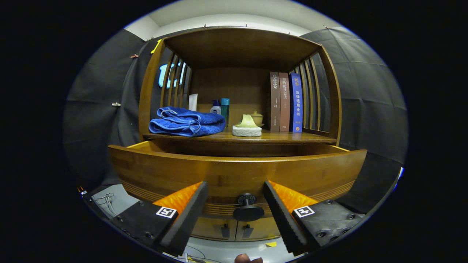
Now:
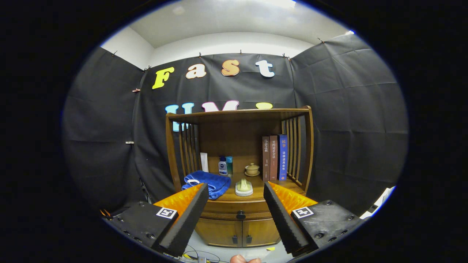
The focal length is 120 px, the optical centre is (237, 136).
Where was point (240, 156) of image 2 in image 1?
[239, 104]
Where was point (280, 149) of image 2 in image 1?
[292, 88]
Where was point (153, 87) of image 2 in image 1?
[152, 51]
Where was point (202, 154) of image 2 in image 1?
[191, 96]
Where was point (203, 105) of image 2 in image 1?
hidden
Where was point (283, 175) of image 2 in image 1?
[298, 125]
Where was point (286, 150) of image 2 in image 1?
[300, 91]
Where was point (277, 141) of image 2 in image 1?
[288, 79]
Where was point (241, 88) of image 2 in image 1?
hidden
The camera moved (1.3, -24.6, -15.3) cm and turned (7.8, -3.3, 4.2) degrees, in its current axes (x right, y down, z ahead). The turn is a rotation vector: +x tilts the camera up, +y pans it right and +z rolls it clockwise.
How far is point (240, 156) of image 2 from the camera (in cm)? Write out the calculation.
Match in image 1: (239, 104)
Lens distortion: too large to triangulate
Depth by eye ≈ 74.5 cm
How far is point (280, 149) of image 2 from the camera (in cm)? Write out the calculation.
Match in image 1: (292, 88)
Lens distortion: too large to triangulate
Depth by eye ≈ 55.4 cm
